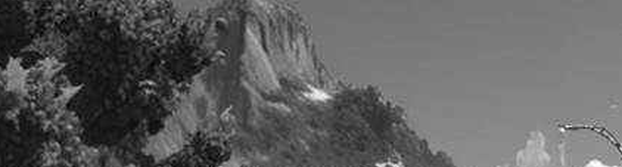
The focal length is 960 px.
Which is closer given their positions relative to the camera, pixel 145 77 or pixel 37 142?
pixel 37 142

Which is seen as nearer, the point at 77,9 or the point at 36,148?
the point at 36,148

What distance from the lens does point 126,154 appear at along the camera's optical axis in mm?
8969

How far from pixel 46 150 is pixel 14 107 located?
1.87 ft

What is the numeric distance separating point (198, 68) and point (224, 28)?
1.98 feet

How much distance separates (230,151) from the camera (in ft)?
28.8

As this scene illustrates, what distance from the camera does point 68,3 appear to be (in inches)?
339

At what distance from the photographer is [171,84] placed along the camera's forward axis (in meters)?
8.65

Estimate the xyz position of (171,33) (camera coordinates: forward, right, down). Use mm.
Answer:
(8427, -1196, -435)

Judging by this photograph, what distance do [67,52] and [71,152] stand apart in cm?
167

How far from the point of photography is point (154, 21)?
319 inches

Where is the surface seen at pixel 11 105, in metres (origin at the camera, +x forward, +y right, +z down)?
(6.21, -1.87, 0.14)

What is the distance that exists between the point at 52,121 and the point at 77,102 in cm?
189

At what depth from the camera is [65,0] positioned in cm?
864

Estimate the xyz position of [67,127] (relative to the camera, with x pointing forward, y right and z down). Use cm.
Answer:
(654, -161, 29)

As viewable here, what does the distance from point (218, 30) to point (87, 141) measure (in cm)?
153

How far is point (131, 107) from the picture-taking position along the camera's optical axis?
8.33 metres

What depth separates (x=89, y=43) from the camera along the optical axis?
809 cm

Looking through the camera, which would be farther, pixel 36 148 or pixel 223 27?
pixel 223 27

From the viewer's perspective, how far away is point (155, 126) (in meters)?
9.02

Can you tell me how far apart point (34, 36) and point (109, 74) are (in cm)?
112
